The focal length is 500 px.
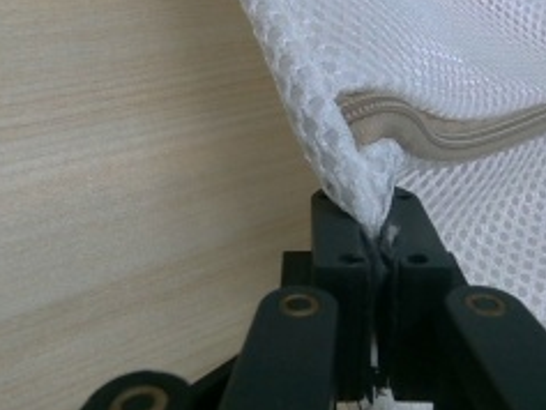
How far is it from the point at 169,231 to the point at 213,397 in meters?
0.078

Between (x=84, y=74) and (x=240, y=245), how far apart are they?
0.207ft

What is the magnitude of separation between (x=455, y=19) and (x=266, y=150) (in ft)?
0.306

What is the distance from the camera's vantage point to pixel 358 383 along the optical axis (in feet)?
0.255

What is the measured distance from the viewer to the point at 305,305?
7.4 cm

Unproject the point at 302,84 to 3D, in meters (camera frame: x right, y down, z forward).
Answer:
(0.006, -0.023, 0.096)

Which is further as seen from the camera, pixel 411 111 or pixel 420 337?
pixel 411 111

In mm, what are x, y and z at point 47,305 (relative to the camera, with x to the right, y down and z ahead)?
(-53, 24, 124)

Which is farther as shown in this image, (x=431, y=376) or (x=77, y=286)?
(x=77, y=286)

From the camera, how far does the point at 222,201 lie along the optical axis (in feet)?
0.476

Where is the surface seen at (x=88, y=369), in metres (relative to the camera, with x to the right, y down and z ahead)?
(-0.043, 0.039, 0.123)

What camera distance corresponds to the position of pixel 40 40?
5.46 inches

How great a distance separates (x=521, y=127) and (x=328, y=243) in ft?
0.398

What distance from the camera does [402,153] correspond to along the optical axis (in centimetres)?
14.1

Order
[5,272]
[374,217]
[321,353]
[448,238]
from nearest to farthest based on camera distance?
[321,353] → [374,217] → [5,272] → [448,238]

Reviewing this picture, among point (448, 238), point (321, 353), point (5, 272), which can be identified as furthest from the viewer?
point (448, 238)

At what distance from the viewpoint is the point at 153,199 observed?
5.46 inches

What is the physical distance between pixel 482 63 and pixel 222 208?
111 millimetres

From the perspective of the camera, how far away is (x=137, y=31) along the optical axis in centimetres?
14.8

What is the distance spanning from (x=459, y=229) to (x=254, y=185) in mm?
63

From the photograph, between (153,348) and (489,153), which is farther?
(489,153)

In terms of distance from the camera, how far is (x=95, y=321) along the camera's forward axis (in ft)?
0.415

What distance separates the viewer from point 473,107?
164 millimetres
